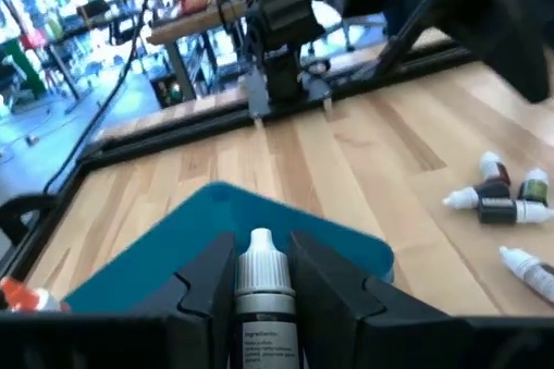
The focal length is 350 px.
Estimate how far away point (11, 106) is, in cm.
445.8
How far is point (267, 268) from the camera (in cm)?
9.5
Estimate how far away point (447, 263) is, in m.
0.267
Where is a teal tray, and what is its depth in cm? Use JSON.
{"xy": [223, 209], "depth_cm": 34.3}
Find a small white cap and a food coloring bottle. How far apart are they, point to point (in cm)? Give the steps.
Small white cap: pixel (262, 263), depth ≈ 9.6 cm
Food coloring bottle: pixel (267, 351), depth ≈ 8.3 cm
Gap across the image ≈ 1.8 cm
Depth gap = 9.6 − 8.3 = 1.3 cm
Total distance = √(gap across the image² + depth gap²) = √(1.8² + 1.3²) = 2.2 cm
